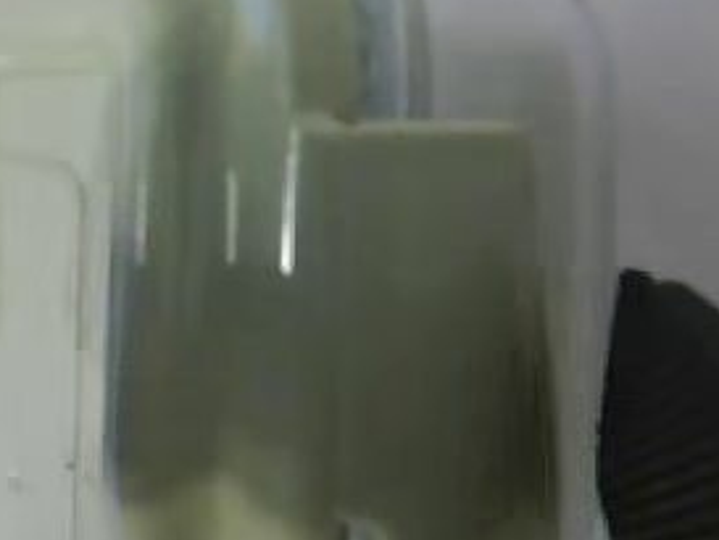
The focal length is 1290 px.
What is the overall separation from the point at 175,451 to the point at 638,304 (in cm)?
4.4

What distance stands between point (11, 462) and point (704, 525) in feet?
0.28

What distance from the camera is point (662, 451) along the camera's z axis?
11.0 cm

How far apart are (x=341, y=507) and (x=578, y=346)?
4.9 cm

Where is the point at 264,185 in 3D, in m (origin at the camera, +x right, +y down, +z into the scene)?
(-0.008, -0.007, 0.115)

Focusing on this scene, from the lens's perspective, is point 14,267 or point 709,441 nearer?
point 709,441

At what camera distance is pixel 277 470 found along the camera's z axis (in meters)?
0.12

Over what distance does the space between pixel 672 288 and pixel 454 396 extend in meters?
0.02

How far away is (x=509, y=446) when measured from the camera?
0.422ft

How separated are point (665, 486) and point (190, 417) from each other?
42 mm

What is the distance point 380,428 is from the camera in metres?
0.12

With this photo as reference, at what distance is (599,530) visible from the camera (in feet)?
0.52

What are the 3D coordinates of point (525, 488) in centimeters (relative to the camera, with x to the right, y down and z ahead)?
(1.6, 2.1, 13.1)

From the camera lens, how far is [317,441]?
116mm

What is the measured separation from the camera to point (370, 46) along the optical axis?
0.11 metres

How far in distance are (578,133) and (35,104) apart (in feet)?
0.21

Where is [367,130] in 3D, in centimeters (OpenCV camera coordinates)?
(0.1, -1.2, 11.3)

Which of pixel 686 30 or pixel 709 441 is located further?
pixel 686 30

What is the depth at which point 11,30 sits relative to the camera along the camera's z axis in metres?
0.15

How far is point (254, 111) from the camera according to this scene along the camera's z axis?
0.12m
